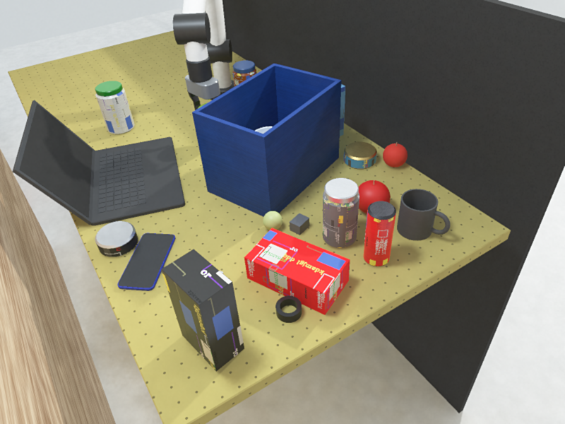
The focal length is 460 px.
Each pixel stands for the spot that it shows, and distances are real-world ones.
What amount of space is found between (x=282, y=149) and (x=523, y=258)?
64.3cm

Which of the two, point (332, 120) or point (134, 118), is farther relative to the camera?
point (134, 118)

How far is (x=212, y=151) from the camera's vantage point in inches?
41.36

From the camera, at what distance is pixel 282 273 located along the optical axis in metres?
0.854

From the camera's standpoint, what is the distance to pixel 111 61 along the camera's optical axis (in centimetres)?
183.6

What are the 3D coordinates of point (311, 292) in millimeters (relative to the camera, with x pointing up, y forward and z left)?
(-145, 835, -53)

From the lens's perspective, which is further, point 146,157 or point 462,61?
point 146,157

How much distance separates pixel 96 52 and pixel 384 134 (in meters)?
1.273

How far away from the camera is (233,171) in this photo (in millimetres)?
1044

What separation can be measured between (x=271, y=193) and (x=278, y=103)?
33.9cm

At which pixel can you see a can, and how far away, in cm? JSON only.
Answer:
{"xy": [116, 239], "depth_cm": 98.8}

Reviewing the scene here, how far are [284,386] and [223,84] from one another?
1100 millimetres

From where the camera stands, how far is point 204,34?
3.588ft

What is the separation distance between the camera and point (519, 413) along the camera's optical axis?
62.90 inches

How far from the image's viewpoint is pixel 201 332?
72.4 cm

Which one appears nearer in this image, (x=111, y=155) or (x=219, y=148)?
(x=219, y=148)

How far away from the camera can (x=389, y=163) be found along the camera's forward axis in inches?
46.22

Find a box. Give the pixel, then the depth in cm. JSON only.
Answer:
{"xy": [205, 308], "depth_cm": 67.7}

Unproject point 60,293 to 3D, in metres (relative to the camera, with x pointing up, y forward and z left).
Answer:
(-0.307, 1.748, 0.837)

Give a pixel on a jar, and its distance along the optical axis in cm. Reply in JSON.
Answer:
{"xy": [114, 107], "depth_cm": 133.3}
